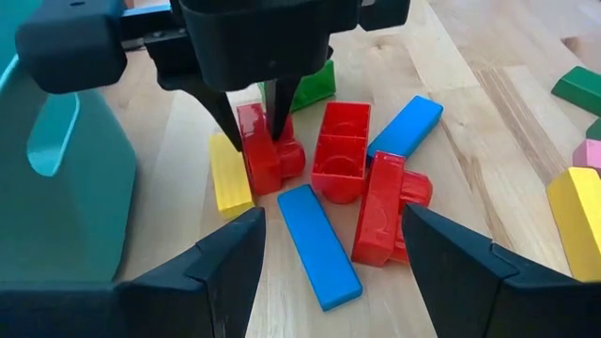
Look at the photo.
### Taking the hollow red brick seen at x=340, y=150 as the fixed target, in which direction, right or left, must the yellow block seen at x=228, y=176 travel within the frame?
Right

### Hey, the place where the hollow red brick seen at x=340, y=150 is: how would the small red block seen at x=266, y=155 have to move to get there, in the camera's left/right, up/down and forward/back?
Right by 4.8 cm, up by 0.3 cm and back by 0.9 cm

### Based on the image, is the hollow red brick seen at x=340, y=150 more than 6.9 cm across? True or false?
False

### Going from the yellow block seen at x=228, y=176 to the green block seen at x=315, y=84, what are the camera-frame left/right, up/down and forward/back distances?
Right by 6.3 cm, up by 7.8 cm and forward by 4.5 cm

